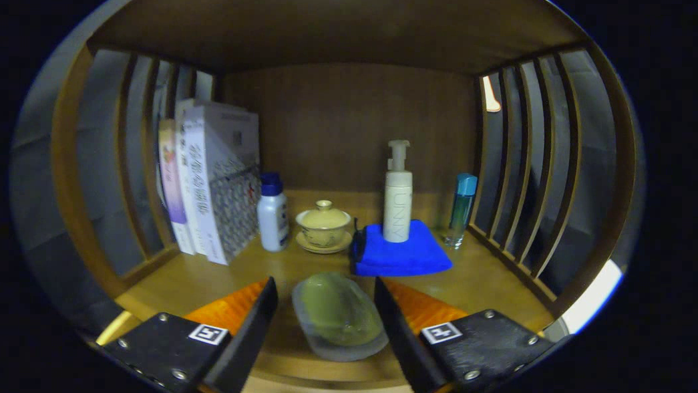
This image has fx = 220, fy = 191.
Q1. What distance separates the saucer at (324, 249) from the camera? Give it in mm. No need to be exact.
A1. 322 mm

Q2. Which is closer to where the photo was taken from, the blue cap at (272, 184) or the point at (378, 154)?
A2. the blue cap at (272, 184)

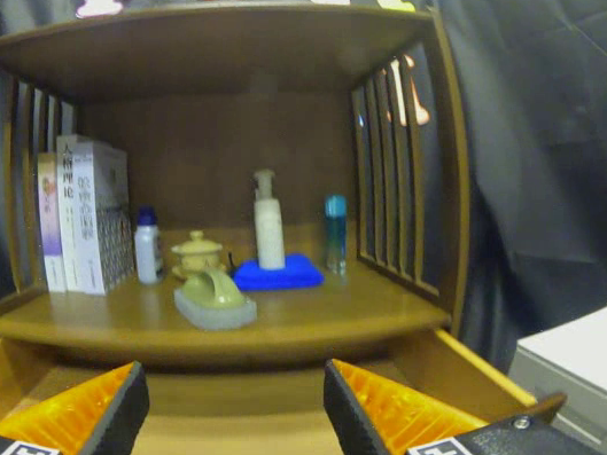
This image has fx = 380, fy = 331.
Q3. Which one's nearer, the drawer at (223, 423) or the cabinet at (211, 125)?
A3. the drawer

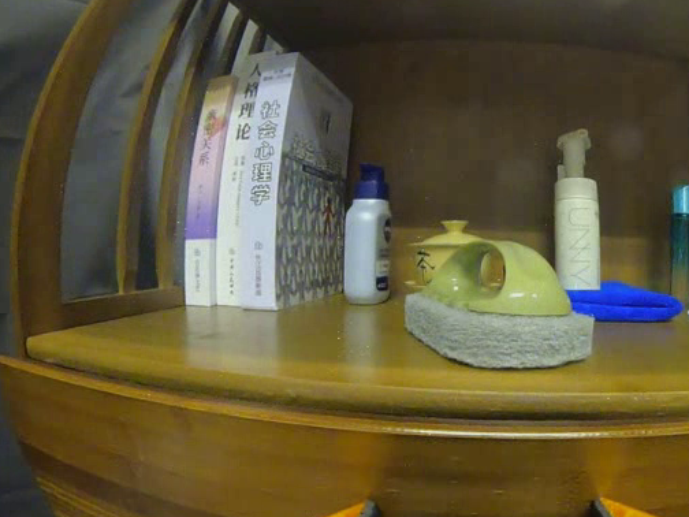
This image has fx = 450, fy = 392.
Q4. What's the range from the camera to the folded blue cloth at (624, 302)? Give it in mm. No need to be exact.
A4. 287 mm

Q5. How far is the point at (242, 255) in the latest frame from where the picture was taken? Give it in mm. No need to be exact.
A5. 374 mm

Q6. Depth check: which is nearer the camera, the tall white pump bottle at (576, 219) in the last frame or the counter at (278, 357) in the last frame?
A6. the counter

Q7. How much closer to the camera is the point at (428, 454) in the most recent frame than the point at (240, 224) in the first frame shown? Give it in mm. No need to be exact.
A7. 191 mm

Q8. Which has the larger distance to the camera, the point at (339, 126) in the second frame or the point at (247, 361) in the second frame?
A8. the point at (339, 126) in the second frame

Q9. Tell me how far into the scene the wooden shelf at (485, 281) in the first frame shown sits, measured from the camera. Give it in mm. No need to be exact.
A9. 243 mm

